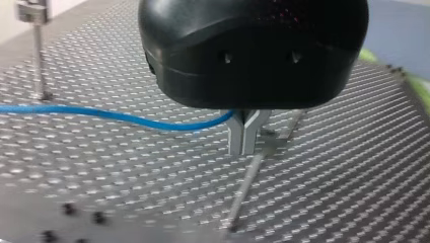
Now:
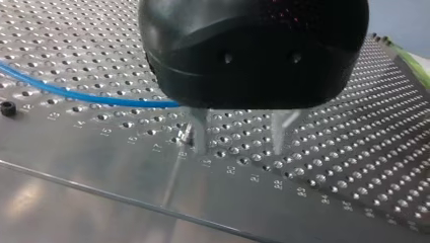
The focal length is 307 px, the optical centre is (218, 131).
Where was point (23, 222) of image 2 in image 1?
out of view
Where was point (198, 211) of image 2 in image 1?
out of view
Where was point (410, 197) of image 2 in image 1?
out of view
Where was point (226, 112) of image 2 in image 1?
[261, 191]
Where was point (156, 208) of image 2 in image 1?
out of view
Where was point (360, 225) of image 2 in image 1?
out of view
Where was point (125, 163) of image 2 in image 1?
out of view
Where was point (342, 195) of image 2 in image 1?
out of view
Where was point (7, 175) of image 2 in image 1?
out of view
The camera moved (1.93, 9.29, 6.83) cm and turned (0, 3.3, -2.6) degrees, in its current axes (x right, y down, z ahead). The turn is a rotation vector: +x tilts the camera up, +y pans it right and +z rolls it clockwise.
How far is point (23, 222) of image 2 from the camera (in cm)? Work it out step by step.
Match in image 1: out of view, so can't triangulate
Estimated depth ≈ 16.3 cm
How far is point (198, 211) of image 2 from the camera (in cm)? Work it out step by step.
Match in image 1: out of view, so can't triangulate
Estimated depth ≈ 20.4 cm
